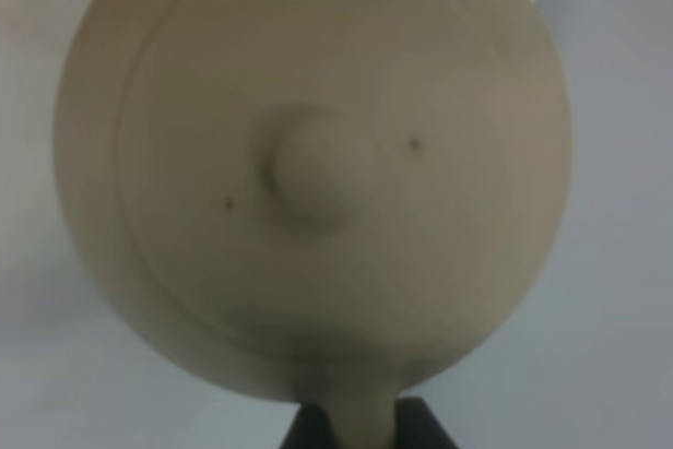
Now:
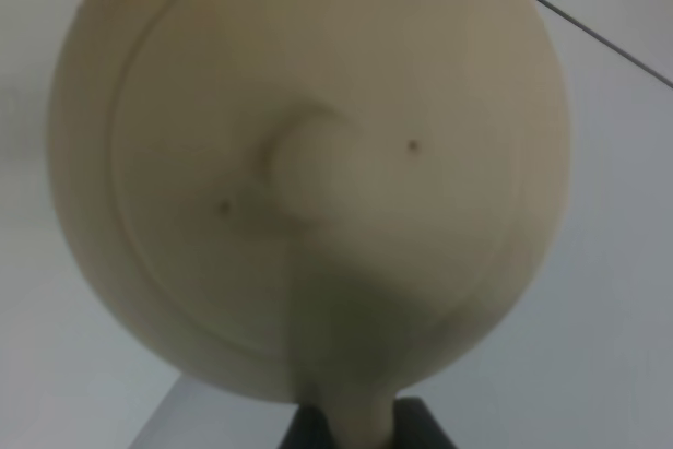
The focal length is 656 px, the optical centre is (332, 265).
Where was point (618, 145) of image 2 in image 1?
out of view
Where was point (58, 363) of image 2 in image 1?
[274, 417]
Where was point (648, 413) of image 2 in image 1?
out of view
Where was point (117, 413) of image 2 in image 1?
out of view
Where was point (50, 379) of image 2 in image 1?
[272, 433]
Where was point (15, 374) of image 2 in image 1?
[240, 433]
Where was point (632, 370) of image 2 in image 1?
out of view
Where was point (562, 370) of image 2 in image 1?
out of view
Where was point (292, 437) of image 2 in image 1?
on the gripper
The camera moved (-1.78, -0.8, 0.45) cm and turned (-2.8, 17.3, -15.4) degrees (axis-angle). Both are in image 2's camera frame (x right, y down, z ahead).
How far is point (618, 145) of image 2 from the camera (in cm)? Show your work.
Same point in image 1: out of view, so can't triangulate
Depth by eye ≈ 33.2 cm
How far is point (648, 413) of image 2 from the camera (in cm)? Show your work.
Same point in image 1: out of view, so can't triangulate
Depth by eye ≈ 35.7 cm
